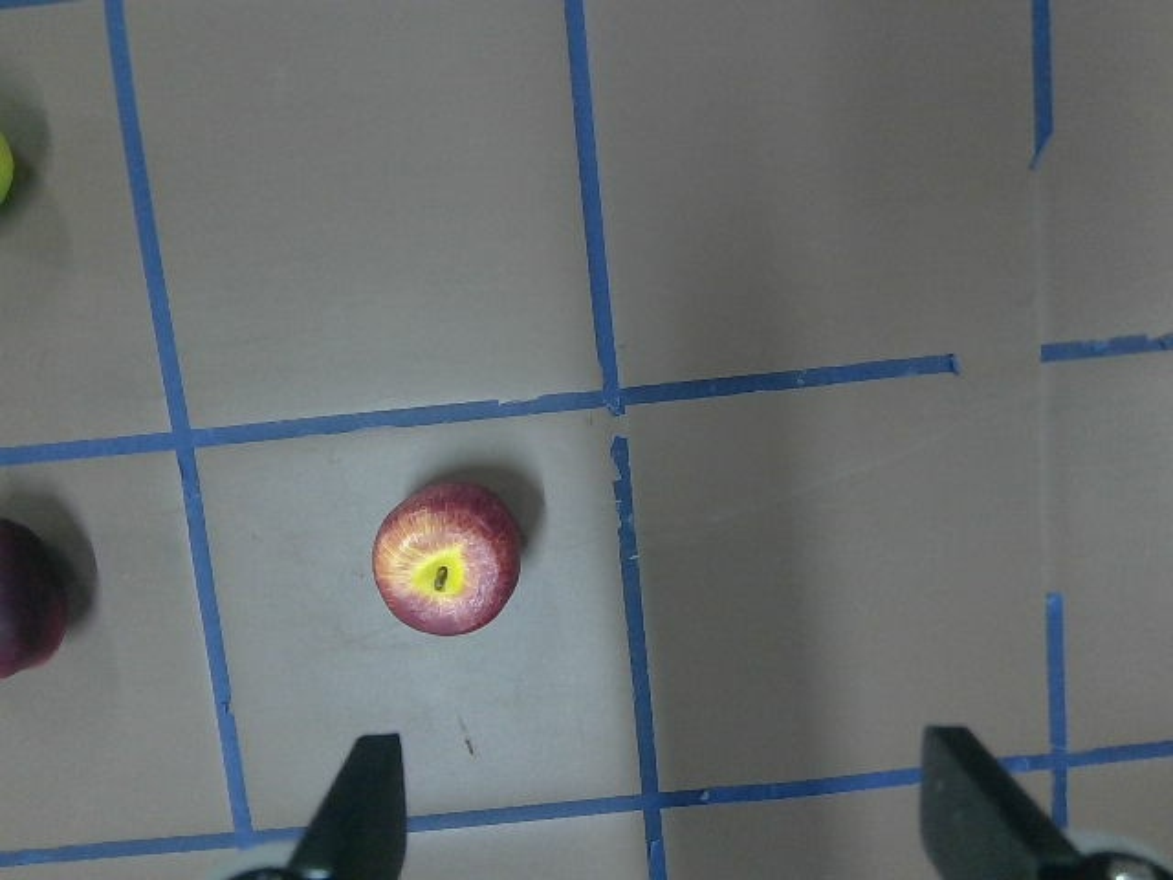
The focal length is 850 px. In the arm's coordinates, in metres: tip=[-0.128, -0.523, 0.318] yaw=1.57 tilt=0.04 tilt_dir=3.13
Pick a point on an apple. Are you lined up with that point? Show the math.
Apple: pixel (446, 558)
Where the gripper would land: (618, 503)
Gap right in the image ≈ -0.086 m
Gap up in the image ≈ -0.016 m
Image right, in the arm's axes = (cos(yaw), sin(yaw)) = (cos(1.57), sin(1.57)) = (0.001, 1.000)
Image up, in the arm's axes = (-sin(yaw), cos(yaw)) = (-1.000, 0.001)
Move = gap right × image right + gap up × image up = -0.086 × (0.001, 1.000) + (-0.016) × (-1.000, 0.001) = (0.016, -0.086) m
Target = tip + move = (-0.128, -0.523) + (0.016, -0.086) = (-0.112, -0.609) m
Distance to move = √(0.016² + (-0.086)²) = 0.087 m
Lined up (within 0.02 m)? 0.087 ≥ 0.02, so no
